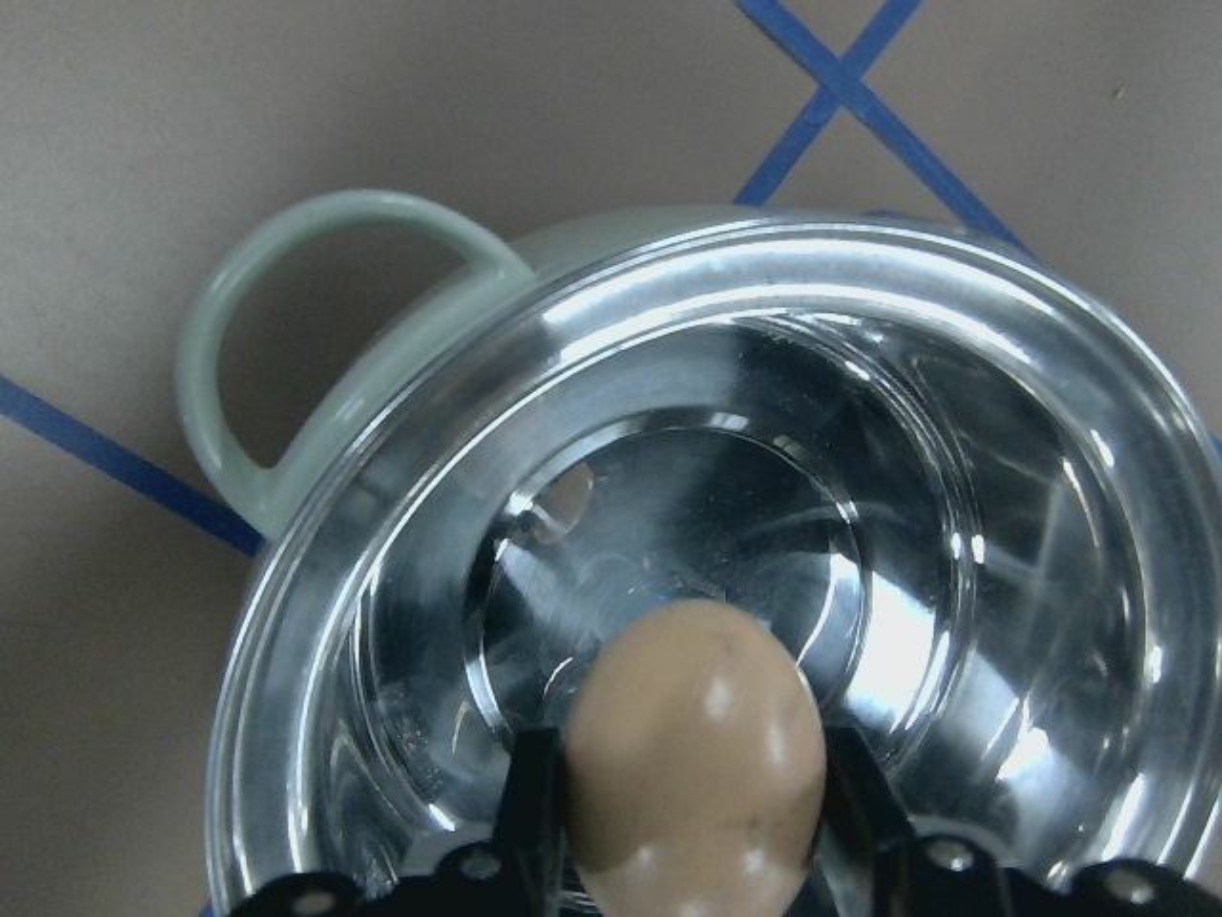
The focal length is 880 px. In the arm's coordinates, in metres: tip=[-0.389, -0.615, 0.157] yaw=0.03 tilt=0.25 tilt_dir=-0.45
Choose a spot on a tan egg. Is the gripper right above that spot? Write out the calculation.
Tan egg: at (697, 755)
Spot straight below the gripper: (684, 778)
Offset right in the image ≈ -0.004 m
Offset up in the image ≈ 0.019 m
Image right, in the arm's axes = (cos(yaw), sin(yaw)) = (cos(0.03), sin(0.03)) = (1.000, 0.030)
Image up, in the arm's axes = (-sin(yaw), cos(yaw)) = (-0.030, 1.000)
Move = offset right * image right + offset up * image up = -0.004 * (1.000, 0.030) + 0.019 * (-0.030, 1.000) = (-0.005, 0.019) m
Goal = tip + move = (-0.389, -0.615) + (-0.005, 0.019) = (-0.394, -0.596) m
Length of the move = sqrt((-0.005)^2 + 0.019^2) = 0.01965 m
Lined up (within 0.02 m)? 0.01965 < 0.02, so yes
